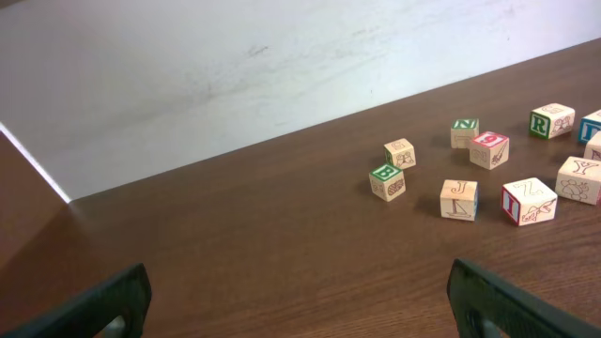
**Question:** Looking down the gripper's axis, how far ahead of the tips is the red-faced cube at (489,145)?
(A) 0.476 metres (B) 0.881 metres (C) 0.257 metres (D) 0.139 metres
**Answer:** C

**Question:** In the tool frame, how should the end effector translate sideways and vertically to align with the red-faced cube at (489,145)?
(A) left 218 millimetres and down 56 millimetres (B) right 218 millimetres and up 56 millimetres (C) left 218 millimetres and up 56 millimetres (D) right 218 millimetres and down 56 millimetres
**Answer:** D

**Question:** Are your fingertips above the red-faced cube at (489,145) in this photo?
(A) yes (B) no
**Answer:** B

